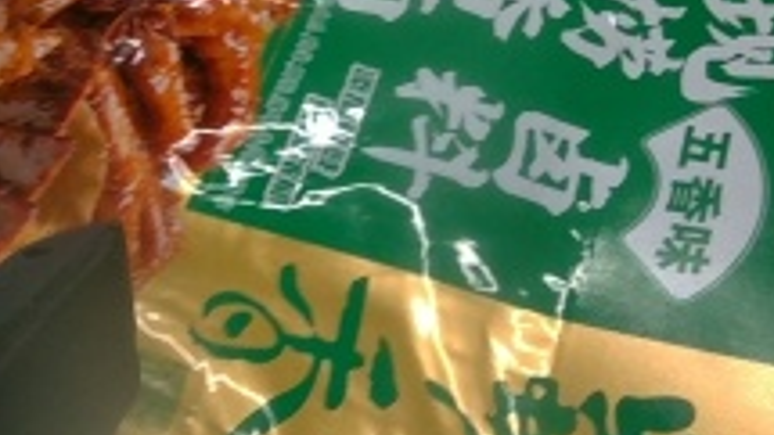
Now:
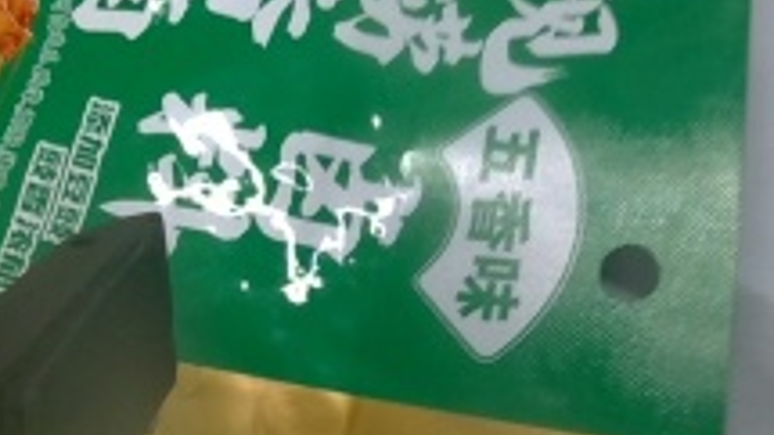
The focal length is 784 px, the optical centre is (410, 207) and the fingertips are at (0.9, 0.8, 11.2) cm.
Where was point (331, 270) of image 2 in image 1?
[550, 221]
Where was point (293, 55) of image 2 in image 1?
[526, 51]
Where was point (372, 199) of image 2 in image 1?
[586, 171]
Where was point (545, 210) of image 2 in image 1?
[734, 194]
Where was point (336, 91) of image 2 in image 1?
[560, 84]
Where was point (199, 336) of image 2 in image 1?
[442, 260]
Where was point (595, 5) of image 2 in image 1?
out of view
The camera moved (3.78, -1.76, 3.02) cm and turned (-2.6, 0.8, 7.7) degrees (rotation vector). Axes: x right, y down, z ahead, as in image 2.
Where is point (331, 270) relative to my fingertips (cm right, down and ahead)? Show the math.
In image 1: (550, 221)
Lens distortion: small
With the camera's turn undone = (550, 221) rotated by (2.6, -0.8, -7.7) degrees = (537, 167)
Shift in x = 537 - 331 = 206 px
Pixels from centre = 537 - 410 = 127 px
Depth = (focal length · move right - pixels from centre · move ahead) / shift = (784 · 3.78 - 127 · 3.02) / 206 = (2963.52 - 383.54) / 206 = 2579.98 / 206 = 12.5 cm
Right of the camera = (x - centre x) · depth / focal length = (331 - 410) · 12.5 / 784 = -1.3 cm
Down from the camera = (y - centre y) · depth / focal length = (270 - 207) · 12.5 / 784 = 1.0 cm
From the fingertips = (right, down, depth) - fingertips = (-1.3, 1.0, 12.5) - (0.9, 0.8, 11.2) = (-2.2, 0.2, 1.3) cm
Between the fingers? maybe
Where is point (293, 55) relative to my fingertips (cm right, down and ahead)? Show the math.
In image 1: (526, 51)
Lens distortion: small
With the camera's turn undone = (526, 51) rotated by (2.6, -0.8, -7.7) degrees = (492, 0)
Shift in x = 492 - 293 = 199 px
Pixels from centre = 492 - 410 = 82 px
Depth = (focal length · move right - pixels from centre · move ahead) / shift = (784 · 3.78 - 82 · 3.02) / 199 = (2963.52 - 247.64) / 199 = 2715.88 / 199 = 13.6 cm
Right of the camera = (x - centre x) · depth / focal length = (293 - 410) · 13.6 / 784 = -2.0 cm
Down from the camera = (y - centre y) · depth / focal length = (55 - 207) · 13.6 / 784 = -2.6 cm
From the fingertips = (right, down, depth) - fingertips = (-2.0, -2.6, 13.6) - (0.9, 0.8, 11.2) = (-2.9, -3.4, 2.4) cm
Between the fingers? no
